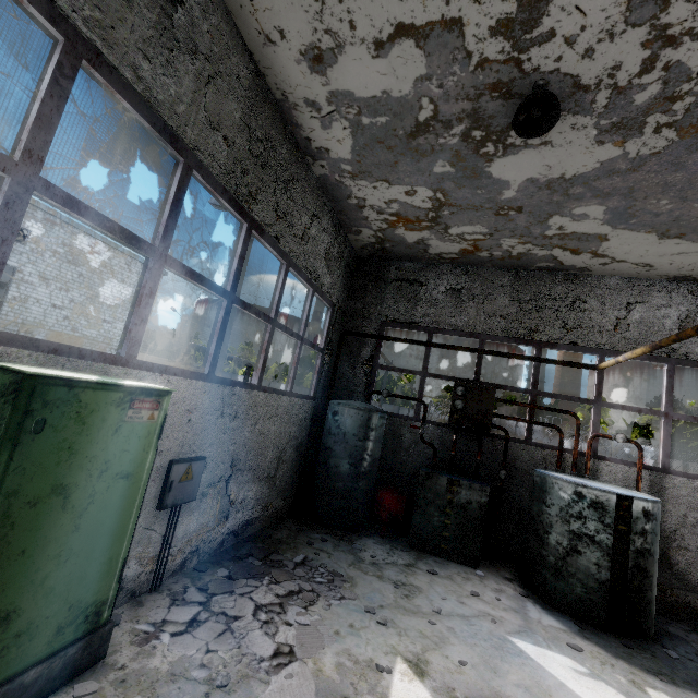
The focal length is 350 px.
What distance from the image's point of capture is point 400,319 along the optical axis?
9.48 meters

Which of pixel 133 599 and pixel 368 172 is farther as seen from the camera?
pixel 368 172

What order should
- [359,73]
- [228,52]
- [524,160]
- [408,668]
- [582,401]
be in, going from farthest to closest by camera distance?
[582,401]
[524,160]
[359,73]
[228,52]
[408,668]

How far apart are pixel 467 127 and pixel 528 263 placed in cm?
455

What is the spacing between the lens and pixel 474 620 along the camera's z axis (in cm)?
512

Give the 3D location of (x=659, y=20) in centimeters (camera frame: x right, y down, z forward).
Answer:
(302, -320, 339)

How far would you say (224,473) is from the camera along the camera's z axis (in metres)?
5.40

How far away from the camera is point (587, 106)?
4.38 meters

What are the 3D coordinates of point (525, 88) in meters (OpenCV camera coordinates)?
(2.18, -3.22, 4.32)

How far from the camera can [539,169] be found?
5.55 meters

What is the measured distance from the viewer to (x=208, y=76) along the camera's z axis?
3973 mm

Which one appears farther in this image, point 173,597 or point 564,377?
point 564,377

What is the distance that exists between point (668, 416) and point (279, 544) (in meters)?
8.47

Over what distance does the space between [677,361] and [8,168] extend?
36.3 feet

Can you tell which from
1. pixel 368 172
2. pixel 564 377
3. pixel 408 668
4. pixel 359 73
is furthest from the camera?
pixel 564 377

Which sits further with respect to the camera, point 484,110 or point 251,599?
point 484,110

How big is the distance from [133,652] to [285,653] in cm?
146

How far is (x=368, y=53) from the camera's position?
429cm

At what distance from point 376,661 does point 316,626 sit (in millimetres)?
794

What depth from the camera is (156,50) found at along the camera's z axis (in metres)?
3.33

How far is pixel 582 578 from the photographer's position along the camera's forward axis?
579cm

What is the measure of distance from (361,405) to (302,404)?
1338mm

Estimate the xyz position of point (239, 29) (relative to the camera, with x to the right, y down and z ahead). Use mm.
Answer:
(-1356, -3945, 4316)
